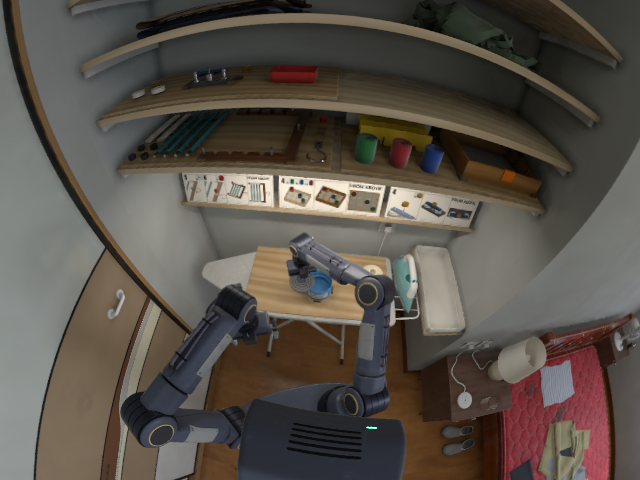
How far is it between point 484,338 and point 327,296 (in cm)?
87.2

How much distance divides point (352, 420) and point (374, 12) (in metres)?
0.948

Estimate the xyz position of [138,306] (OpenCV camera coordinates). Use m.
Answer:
(-0.711, 0.261, 0.789)

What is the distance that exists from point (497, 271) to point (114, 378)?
151.3cm

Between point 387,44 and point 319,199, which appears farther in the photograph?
point 319,199

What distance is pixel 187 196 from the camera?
1038 mm

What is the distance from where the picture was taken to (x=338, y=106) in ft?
1.508

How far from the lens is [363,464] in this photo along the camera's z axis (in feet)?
0.559

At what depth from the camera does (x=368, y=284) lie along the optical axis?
634 millimetres

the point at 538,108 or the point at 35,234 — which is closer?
the point at 35,234

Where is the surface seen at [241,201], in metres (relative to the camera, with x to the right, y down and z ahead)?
(-0.337, -0.165, 1.041)

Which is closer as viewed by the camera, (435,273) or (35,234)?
(35,234)

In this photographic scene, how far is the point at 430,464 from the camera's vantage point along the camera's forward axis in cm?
116.6

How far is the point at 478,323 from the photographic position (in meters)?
0.909

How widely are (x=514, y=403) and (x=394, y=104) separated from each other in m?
1.936

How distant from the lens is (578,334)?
905 mm

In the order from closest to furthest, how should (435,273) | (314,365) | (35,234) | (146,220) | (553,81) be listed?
(35,234) → (553,81) → (146,220) → (435,273) → (314,365)

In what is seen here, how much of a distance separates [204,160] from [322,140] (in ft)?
1.087

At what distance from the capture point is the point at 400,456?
0.582 feet

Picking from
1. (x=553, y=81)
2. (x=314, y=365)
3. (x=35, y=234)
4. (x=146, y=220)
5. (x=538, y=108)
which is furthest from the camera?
(x=314, y=365)

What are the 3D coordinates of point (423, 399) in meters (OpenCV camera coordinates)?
(0.701, 1.081, 1.375)

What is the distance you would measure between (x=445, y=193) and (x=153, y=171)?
0.816 meters

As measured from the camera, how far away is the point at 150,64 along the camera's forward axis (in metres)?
0.613
